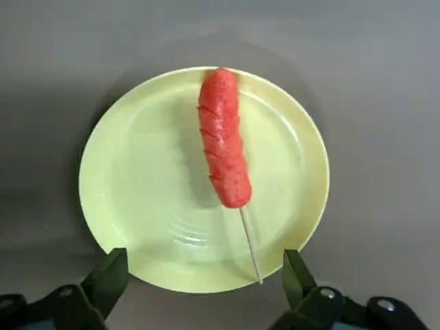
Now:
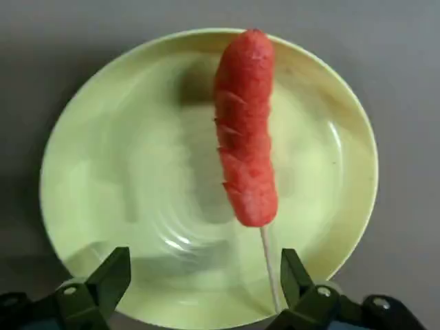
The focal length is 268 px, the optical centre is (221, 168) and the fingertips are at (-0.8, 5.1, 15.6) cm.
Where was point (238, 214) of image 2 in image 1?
[221, 199]
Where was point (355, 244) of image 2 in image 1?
[318, 220]
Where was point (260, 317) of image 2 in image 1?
[247, 283]
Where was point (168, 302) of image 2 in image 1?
[178, 274]
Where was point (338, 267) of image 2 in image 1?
[307, 239]
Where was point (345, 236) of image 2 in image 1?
[310, 213]
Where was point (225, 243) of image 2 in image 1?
[216, 224]
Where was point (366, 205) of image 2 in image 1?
[323, 189]
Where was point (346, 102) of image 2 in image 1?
[298, 112]
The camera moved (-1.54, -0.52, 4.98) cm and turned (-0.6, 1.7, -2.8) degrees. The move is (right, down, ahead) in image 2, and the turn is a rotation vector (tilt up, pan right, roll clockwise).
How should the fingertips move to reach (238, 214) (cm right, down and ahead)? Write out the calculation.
Same point in image 1: (221, 199)
Lens distortion: small
Without the rotation = (221, 199) rotated by (0.6, -1.7, 2.8) degrees = (212, 196)
Disparity in x = 212 - 238 = -26 px
Pixels from centre = 212 - 221 = -9 px
Depth = (focal length · move right - pixels from centre · move ahead) / disparity = (268 · (-1.54) - (-9) · 4.98) / (-26) = (-412.72 - (-44.82)) / (-26) = -367.9 / (-26) = 14.1 cm
Right of the camera = (x - centre x) · depth / focal length = (238 - 221) · 14.1 / 268 = 0.9 cm
Down from the camera = (y - centre y) · depth / focal length = (214 - 168) · 14.1 / 268 = 2.4 cm
From the fingertips = (right, down, depth) - fingertips = (0.9, 2.4, 14.1) - (-0.8, 5.1, 15.6) = (1.7, -2.7, -1.5) cm
Between the fingers? no
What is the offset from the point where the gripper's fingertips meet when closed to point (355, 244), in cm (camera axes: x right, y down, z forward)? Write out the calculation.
Same point in image 1: (318, 220)
Lens distortion: small
Without the rotation = (318, 220) rotated by (0.6, -1.7, 2.8) degrees = (306, 221)
Disparity in x = 306 - 355 = -49 px
Pixels from centre = 306 - 221 = 85 px
Depth = (focal length · move right - pixels from centre · move ahead) / disparity = (268 · (-1.54) - 85 · 4.98) / (-49) = (-412.72 - 423.3) / (-49) = -836.02 / (-49) = 17.1 cm
Right of the camera ≈ 8.7 cm
Down from the camera ≈ 4.9 cm
From the fingertips = (right, down, depth) - fingertips = (8.7, 4.9, 17.1) - (-0.8, 5.1, 15.6) = (9.5, -0.2, 1.5) cm
Between the fingers? no
